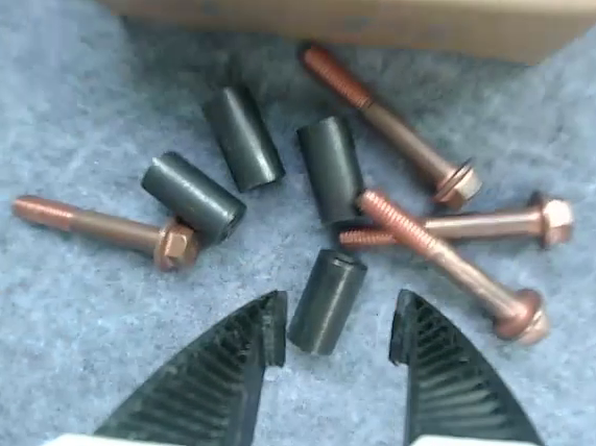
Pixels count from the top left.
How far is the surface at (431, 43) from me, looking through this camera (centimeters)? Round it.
15 cm
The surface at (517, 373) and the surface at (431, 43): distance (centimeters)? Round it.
12 cm
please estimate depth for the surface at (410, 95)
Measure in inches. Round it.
6 in
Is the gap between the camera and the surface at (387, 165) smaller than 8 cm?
no
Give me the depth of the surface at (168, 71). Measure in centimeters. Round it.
18 cm
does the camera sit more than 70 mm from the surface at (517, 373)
yes
